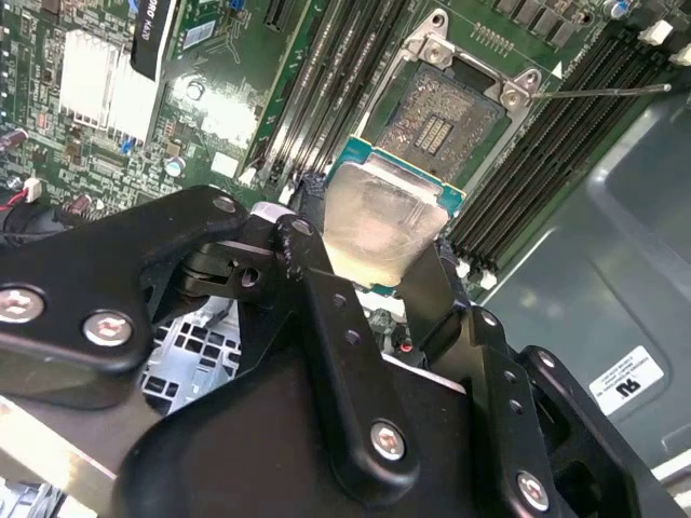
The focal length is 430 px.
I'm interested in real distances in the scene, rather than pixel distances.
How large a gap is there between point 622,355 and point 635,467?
11.4 cm

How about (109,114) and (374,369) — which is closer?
(374,369)

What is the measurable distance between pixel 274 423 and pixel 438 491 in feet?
0.09

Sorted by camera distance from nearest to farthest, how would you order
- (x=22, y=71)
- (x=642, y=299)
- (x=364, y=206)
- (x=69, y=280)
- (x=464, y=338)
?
(x=69, y=280) < (x=464, y=338) < (x=364, y=206) < (x=642, y=299) < (x=22, y=71)

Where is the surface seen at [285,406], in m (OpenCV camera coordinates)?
(-0.009, 0.023, 0.067)

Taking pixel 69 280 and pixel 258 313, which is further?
pixel 258 313

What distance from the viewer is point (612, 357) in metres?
0.19

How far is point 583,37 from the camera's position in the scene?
0.20 m

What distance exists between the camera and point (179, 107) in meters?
0.22

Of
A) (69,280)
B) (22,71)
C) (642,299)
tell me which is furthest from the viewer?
(22,71)

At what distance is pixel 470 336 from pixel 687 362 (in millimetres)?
109

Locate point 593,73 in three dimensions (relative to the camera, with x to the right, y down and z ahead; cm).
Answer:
(12.3, -9.0, 20.9)

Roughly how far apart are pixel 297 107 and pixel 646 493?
0.663 feet

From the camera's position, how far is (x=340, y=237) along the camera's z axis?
0.485 feet

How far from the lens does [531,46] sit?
0.20 meters

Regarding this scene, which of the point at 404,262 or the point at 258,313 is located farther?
the point at 404,262

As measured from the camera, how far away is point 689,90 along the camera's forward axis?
0.20 metres

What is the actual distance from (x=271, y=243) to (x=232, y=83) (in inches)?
5.50

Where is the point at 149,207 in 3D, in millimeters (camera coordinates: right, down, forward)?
(-41, -10, 89)

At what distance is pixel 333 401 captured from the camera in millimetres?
66

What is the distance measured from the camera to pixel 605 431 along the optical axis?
94mm

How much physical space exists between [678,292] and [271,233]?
16.6 centimetres

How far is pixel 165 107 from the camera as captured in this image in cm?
22.3
